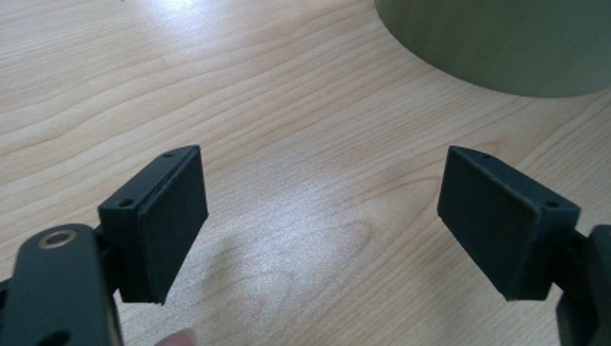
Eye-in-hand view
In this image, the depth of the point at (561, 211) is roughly 0.067 m.
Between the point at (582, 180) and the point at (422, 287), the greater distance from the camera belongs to the point at (582, 180).
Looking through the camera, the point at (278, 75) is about 0.169 m away.
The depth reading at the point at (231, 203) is 0.128 m.
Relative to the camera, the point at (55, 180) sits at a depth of 0.130 m.
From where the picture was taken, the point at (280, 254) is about 0.117 m away.
